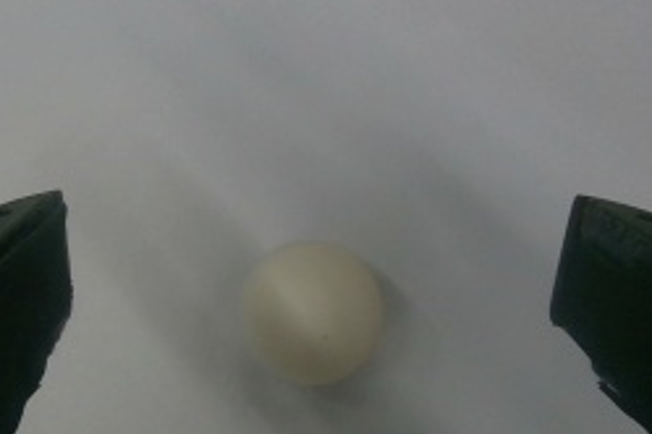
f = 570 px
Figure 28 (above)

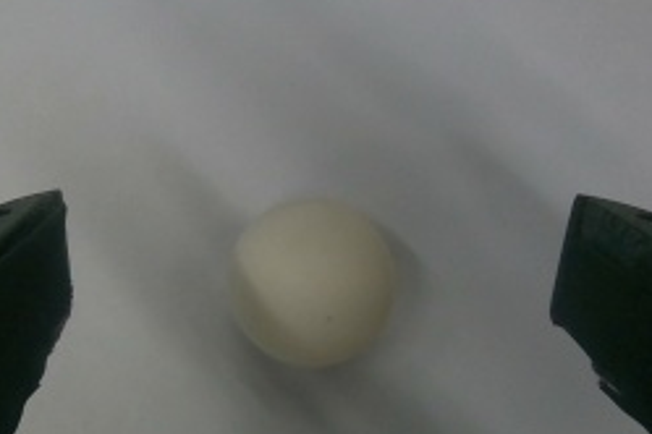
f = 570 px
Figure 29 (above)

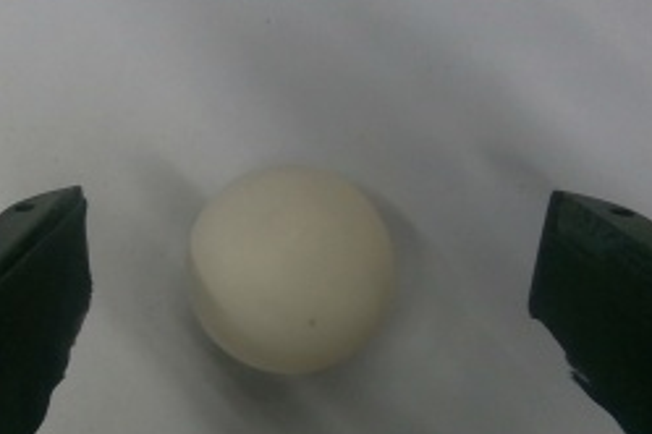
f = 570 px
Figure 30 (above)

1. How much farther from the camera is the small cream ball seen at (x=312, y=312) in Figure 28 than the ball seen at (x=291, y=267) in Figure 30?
5.0 centimetres
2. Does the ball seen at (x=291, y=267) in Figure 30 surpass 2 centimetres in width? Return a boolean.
True
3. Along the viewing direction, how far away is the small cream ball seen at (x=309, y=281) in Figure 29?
12.1 centimetres
